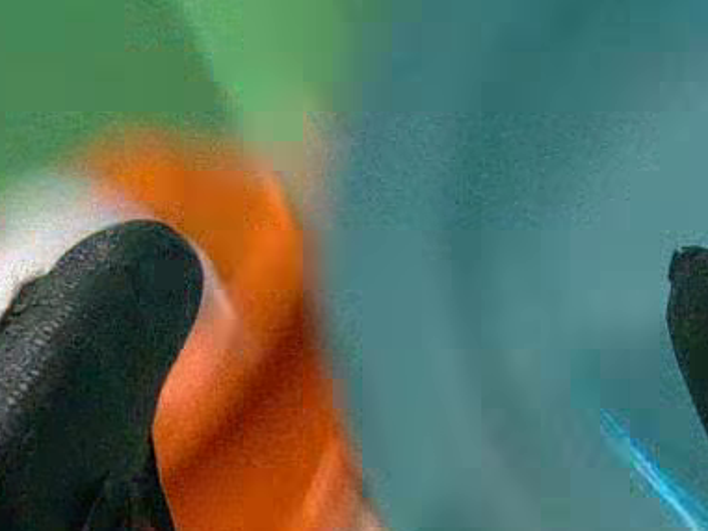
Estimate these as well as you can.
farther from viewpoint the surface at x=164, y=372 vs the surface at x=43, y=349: The surface at x=164, y=372.
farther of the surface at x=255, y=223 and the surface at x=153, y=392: The surface at x=255, y=223.
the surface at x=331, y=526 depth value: 0.199m.
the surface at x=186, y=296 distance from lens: 0.100m.
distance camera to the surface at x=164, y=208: 0.285m.
